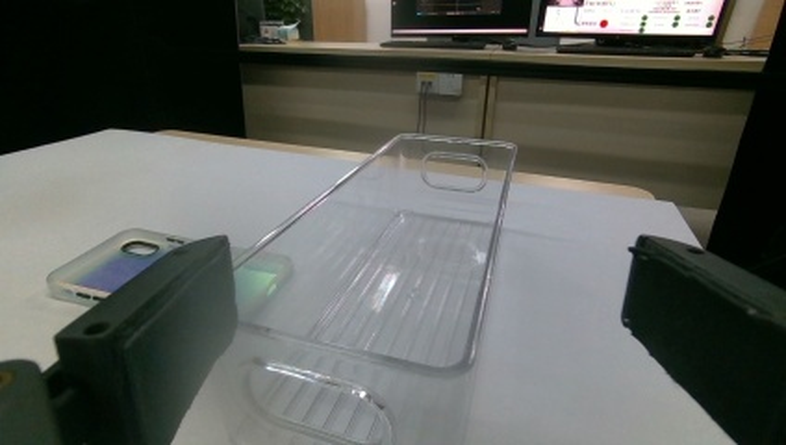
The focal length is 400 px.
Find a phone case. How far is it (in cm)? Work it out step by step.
Pixel: (82, 282)
Edge pixels: (57, 297), (164, 233)
Apparent size = √((164 − 57)² + (297 − 233)²) = 125 px
Actual size ≈ 8.5 cm
Distance from the camera = focal length × actual size / apparent size = 400 × 8.5 / 125 = 27.2 cm
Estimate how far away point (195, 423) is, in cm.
17.8
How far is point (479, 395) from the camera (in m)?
0.19
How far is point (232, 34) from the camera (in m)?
1.32
